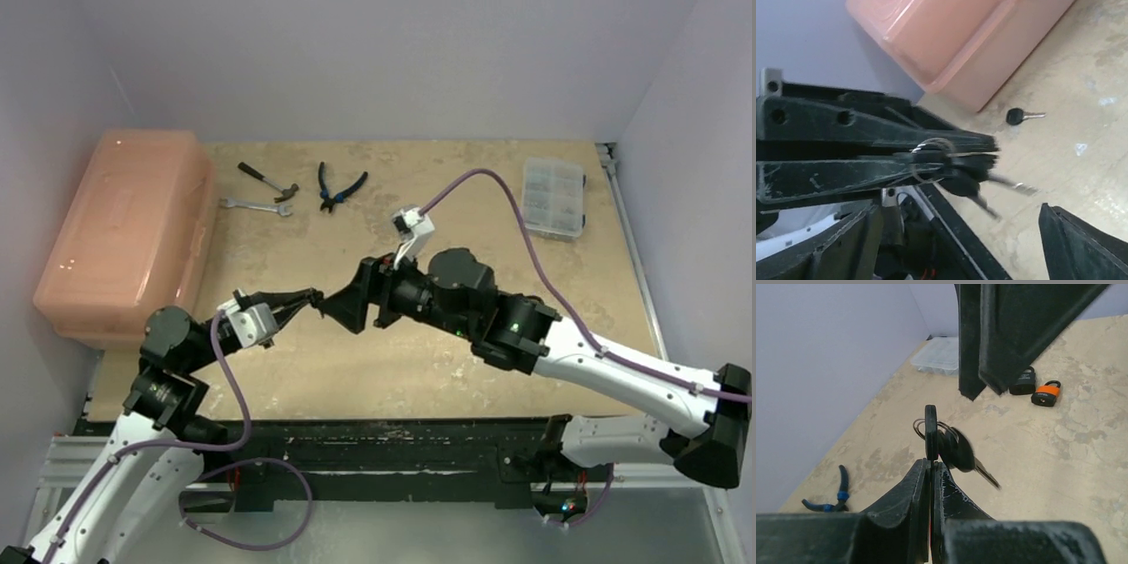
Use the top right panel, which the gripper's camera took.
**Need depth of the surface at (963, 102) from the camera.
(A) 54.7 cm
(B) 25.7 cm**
A

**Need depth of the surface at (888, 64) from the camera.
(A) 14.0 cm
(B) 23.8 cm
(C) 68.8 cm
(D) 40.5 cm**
C

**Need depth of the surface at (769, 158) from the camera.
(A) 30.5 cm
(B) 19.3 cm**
B

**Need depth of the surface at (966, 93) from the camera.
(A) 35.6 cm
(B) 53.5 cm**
B

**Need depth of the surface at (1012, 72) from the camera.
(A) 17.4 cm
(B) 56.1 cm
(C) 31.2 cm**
B

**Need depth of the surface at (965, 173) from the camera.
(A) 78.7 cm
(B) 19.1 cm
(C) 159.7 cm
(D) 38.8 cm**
B

